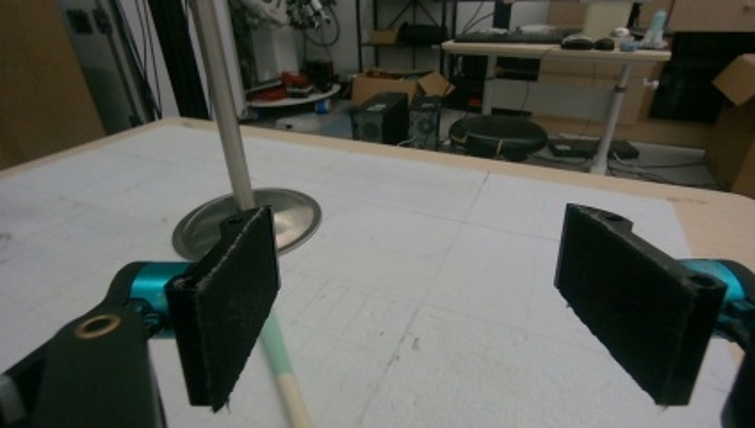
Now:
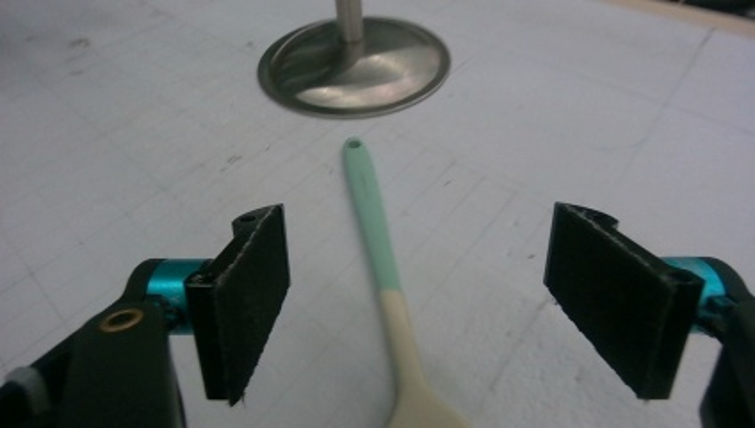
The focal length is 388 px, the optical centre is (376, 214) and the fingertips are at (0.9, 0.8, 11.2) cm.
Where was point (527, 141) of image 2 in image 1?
[377, 260]
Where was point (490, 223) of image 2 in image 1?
[354, 317]
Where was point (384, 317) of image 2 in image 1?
[282, 395]
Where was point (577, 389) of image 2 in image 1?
[415, 410]
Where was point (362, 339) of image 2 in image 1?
[267, 414]
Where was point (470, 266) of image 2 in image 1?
[342, 348]
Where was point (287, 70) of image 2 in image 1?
[197, 236]
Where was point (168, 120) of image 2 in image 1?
[95, 288]
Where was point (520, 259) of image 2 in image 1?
[375, 336]
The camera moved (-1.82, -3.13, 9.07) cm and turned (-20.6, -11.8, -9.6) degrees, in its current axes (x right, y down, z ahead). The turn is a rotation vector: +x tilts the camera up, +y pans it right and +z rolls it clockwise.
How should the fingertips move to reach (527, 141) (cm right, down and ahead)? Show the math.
In image 1: (377, 260)
Lens distortion: small
With the camera's turn undone = (377, 260) rotated by (20.6, 11.8, 9.6) degrees = (464, 125)
Disparity in x = 464 - 527 = -63 px
Pixels from centre = 464 - 376 = 88 px
Depth = (focal length * move right - pixels from centre * move ahead) / disparity = (388 * (-1.82) - 88 * 9.07) / (-63) = (-706.16 - 798.16) / (-63) = -1504.32 / (-63) = 23.9 cm
Right of the camera = (x - centre x) * depth / focal length = (527 - 376) * 23.9 / 388 = 9.3 cm
Down from the camera = (y - centre y) * depth / focal length = (141 - 214) * 23.9 / 388 = -4.5 cm
Offset = (right, down, depth) - fingertips = (9.3, -4.5, 23.9) - (0.9, 0.8, 11.2) = (8.4, -5.3, 12.7) cm
Would closing now pinch that exact spot? no
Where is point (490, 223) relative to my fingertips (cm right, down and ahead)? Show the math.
In image 1: (354, 317)
Lens distortion: small
With the camera's turn undone = (354, 317) rotated by (20.6, 11.8, 9.6) degrees = (429, 177)
Disparity in x = 429 - 490 = -61 px
Pixels from centre = 429 - 376 = 53 px
Depth = (focal length * move right - pixels from centre * move ahead) / disparity = (388 * (-1.82) - 53 * 9.07) / (-61) = (-706.16 - 480.71) / (-61) = -1186.87 / (-61) = 19.5 cm
Right of the camera = (x - centre x) * depth / focal length = (490 - 376) * 19.5 / 388 = 5.7 cm
Down from the camera = (y - centre y) * depth / focal length = (223 - 214) * 19.5 / 388 = 0.5 cm
Offset = (right, down, depth) - fingertips = (5.7, 0.5, 19.5) - (0.9, 0.8, 11.2) = (4.8, -0.3, 8.3) cm
Would closing now pinch that exact spot? no
